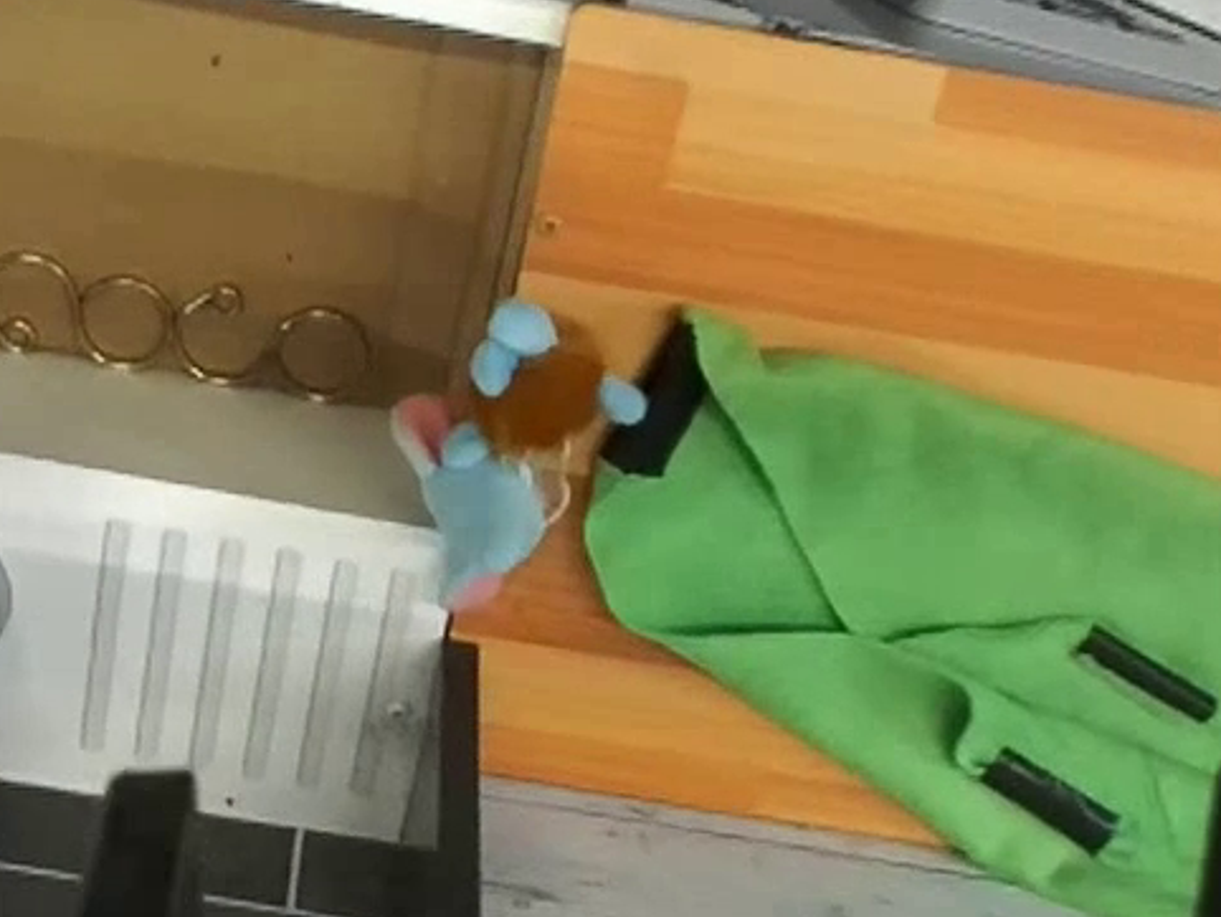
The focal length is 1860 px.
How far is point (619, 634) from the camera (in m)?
0.570
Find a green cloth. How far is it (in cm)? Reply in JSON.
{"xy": [875, 548], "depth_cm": 55.1}
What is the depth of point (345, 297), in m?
0.626
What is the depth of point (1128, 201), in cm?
50.9
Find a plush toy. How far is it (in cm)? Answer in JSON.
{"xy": [492, 459], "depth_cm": 52.4}
